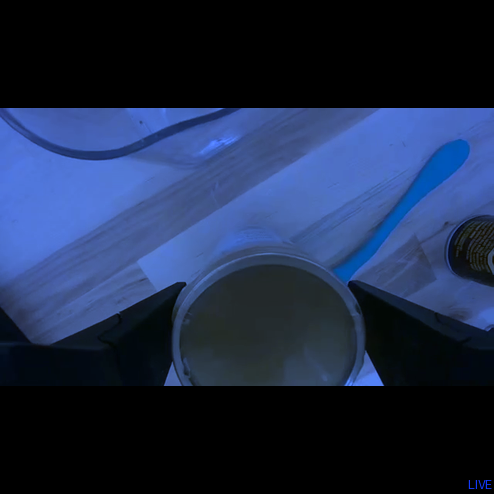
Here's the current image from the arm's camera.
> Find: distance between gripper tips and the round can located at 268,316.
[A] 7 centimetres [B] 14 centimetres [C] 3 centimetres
C
